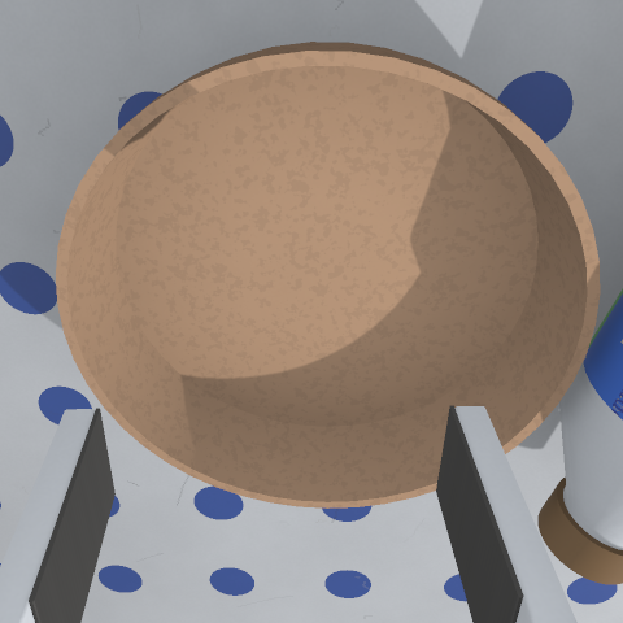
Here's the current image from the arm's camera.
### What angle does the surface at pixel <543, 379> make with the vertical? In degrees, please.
5

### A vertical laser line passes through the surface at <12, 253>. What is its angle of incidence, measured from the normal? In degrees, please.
0

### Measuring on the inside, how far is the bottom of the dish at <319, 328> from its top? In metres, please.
0.028

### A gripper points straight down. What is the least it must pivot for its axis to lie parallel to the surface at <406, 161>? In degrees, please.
90

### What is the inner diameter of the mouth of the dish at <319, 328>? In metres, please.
0.126

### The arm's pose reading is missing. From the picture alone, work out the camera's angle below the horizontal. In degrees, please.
57

